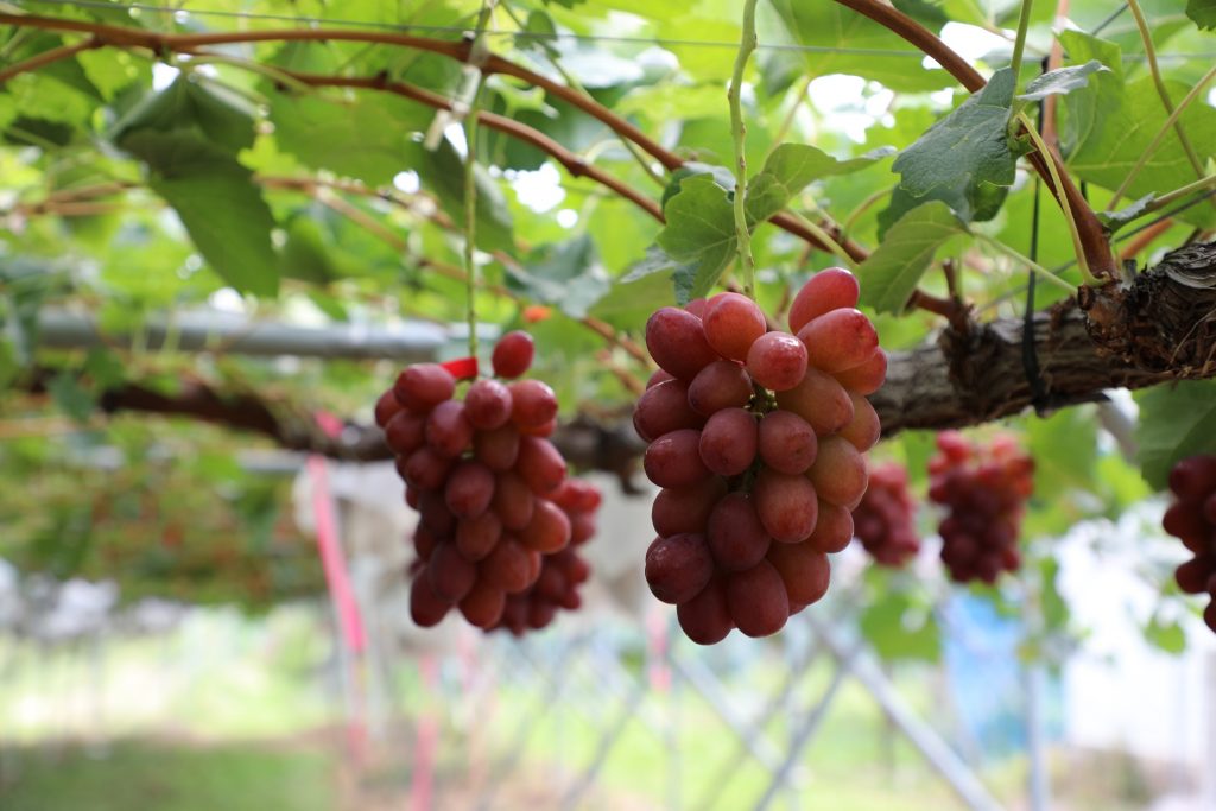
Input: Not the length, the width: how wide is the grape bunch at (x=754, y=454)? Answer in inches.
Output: 3.9 in
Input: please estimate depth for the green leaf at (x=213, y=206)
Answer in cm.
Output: 104.2 cm
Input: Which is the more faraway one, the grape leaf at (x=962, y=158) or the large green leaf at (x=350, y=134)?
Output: the large green leaf
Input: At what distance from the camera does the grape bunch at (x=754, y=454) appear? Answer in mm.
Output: 637 mm
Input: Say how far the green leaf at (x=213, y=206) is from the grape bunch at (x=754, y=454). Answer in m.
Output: 0.542 m
